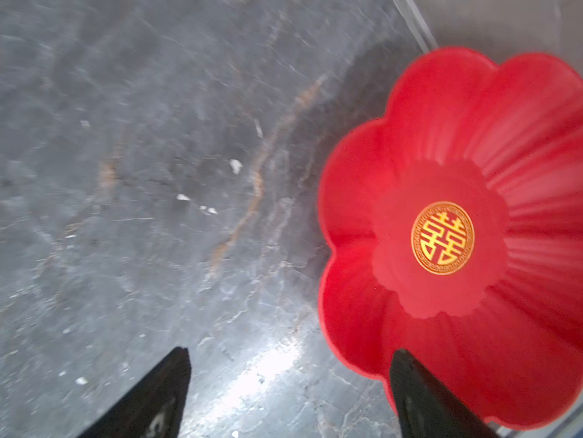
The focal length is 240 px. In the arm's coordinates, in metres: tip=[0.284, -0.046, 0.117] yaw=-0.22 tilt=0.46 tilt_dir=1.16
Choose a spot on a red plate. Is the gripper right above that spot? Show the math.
Red plate: at (524, 152)
Where the gripper would land: (277, 281)
Error right in the image ≈ 0.203 m
Error up in the image ≈ 0.099 m
Image right, in the arm's axes = (cos(yaw), sin(yaw)) = (cos(-0.22), sin(-0.22)) = (0.976, -0.218)
Image up, in the arm's axes = (-sin(yaw), cos(yaw)) = (0.218, 0.976)
Move = error right · image right + error up · image up = 0.203 · (0.976, -0.218) + 0.099 · (0.218, 0.976) = (0.220, 0.052) m
Target = tip + move = (0.284, -0.046) + (0.220, 0.052) = (0.504, 0.006) m
Distance to move = √(0.220² + 0.052²) = 0.226 m
Lined up (within 0.02 m)? 0.226 ≥ 0.02, so no
